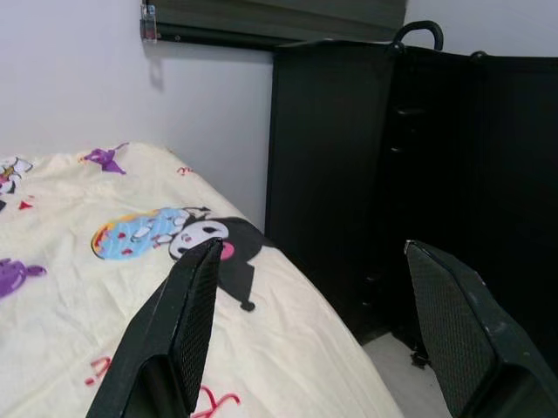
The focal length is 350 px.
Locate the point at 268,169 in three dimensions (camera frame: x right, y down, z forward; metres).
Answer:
(-0.032, -0.128, 1.199)

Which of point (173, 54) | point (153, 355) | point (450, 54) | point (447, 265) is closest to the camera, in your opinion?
point (153, 355)

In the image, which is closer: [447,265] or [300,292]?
[447,265]

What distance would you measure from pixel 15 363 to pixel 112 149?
0.598 m

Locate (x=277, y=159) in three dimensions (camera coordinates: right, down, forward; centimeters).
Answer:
(-0.2, -15.1, 113.6)

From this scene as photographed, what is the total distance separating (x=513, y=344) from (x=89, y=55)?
970 millimetres

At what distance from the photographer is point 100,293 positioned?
426 millimetres

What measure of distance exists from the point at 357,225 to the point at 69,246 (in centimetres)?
62.6

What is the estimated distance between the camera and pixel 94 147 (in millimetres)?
894

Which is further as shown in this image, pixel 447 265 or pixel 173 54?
pixel 173 54

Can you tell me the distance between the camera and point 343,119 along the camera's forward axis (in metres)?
0.851

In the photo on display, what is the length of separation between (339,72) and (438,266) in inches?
32.14

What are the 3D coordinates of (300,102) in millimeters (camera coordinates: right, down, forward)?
(60, -286, 968)

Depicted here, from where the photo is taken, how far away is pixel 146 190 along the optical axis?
0.705 m

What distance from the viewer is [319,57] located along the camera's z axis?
867 millimetres

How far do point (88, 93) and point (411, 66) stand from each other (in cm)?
73.5

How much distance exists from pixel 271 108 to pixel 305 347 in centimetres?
86.1

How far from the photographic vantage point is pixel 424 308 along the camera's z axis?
0.098m

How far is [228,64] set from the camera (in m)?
0.987

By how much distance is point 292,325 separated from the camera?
1.312 feet

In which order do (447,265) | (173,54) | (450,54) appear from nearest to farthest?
(447,265) → (450,54) → (173,54)

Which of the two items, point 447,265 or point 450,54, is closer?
point 447,265

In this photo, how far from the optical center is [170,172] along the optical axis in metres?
0.773
